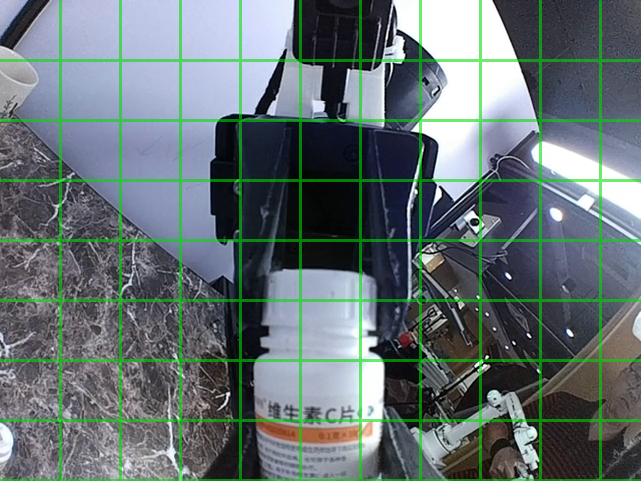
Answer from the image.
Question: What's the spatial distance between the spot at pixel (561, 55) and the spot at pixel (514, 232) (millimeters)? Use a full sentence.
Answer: Measured point to point, the spot at pixel (561, 55) and the spot at pixel (514, 232) are 2699mm apart.

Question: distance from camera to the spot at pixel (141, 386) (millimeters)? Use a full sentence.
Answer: From the look of it, the spot at pixel (141, 386) is 369mm from the camera.

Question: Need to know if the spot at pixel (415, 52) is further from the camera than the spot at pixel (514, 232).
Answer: No.

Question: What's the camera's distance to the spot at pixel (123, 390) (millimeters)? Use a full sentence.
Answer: The spot at pixel (123, 390) has a depth from the camera of 339mm.

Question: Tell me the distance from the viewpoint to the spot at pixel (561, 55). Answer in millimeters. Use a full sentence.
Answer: The spot at pixel (561, 55) appears at a camera distance of 2131mm.

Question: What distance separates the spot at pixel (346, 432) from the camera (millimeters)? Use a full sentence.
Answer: The spot at pixel (346, 432) appears at a camera distance of 67mm.

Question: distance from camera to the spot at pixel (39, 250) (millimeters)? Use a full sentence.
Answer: The spot at pixel (39, 250) is at a depth of 354mm.

